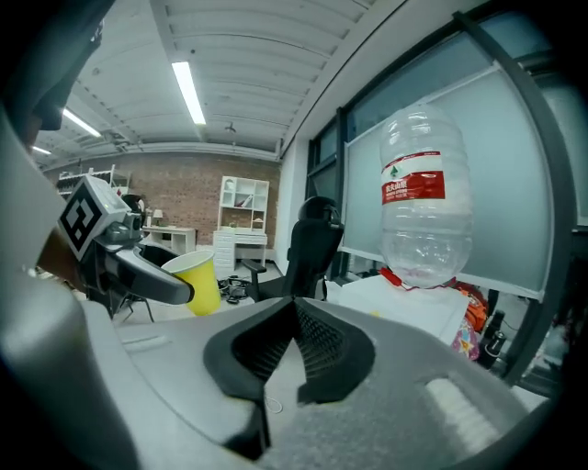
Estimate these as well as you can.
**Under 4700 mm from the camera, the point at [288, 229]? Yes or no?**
yes

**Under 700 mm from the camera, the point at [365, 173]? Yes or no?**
no

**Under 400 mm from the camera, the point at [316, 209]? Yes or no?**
no

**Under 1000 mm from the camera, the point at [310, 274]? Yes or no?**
yes

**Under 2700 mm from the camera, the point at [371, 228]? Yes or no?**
yes

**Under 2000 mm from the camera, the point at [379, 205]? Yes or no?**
yes

